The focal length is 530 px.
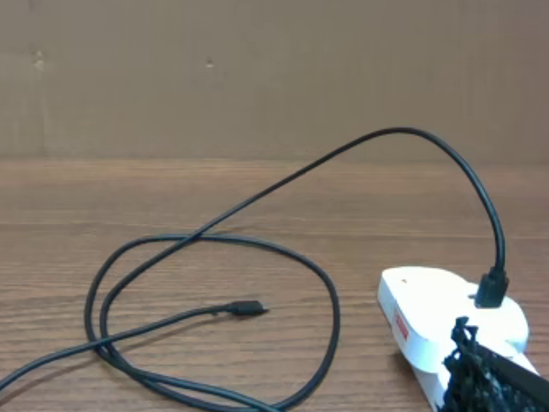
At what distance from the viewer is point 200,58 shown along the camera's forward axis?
575 mm

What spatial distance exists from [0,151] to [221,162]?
26.6 cm

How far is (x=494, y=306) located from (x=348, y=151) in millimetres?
345

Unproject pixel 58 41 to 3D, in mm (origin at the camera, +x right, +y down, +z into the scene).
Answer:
(-238, -181, 547)

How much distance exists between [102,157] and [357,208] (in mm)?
298

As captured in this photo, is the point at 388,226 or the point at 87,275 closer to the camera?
the point at 87,275

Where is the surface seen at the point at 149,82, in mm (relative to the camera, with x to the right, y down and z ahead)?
(-141, -139, 580)

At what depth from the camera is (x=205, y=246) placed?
0.464 meters

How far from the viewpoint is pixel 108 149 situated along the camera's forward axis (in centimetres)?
61.0

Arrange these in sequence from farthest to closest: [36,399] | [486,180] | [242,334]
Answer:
1. [486,180]
2. [242,334]
3. [36,399]

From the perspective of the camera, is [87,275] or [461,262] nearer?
[87,275]

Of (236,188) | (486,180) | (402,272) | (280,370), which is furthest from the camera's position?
(486,180)

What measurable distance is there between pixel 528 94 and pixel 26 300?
57.3cm

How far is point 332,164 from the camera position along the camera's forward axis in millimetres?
638

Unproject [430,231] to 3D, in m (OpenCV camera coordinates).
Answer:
(0.140, 0.022, 0.515)

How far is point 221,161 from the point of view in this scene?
621 millimetres

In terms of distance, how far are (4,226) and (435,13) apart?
0.492 meters

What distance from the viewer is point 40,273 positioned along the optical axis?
1.334 ft

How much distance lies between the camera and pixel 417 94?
2.048 ft

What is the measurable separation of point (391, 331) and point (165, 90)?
0.356 metres

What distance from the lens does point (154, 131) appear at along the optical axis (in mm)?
607

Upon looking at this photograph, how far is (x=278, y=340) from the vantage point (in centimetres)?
37.0

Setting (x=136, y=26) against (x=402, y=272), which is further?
(x=136, y=26)
